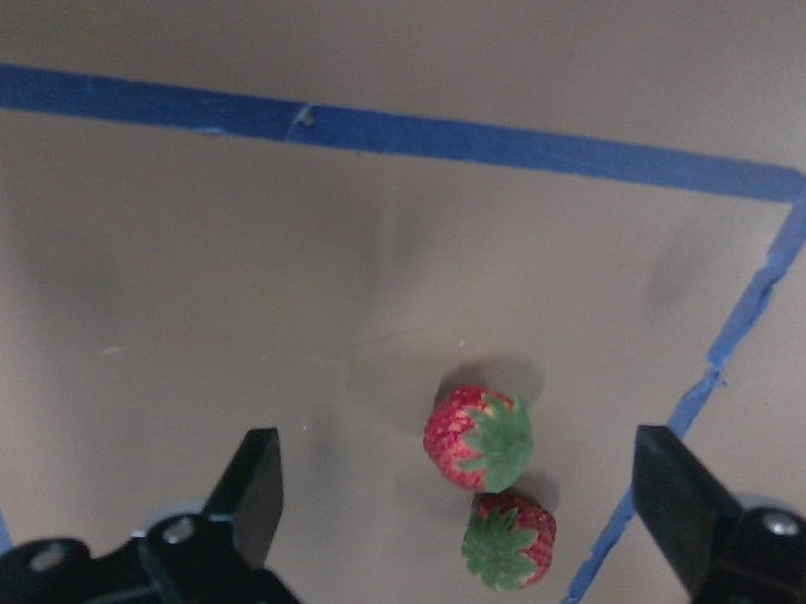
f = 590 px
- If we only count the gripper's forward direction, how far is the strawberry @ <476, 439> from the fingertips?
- 0.7 centimeters.
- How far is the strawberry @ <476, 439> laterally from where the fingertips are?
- Right by 0.6 centimeters.
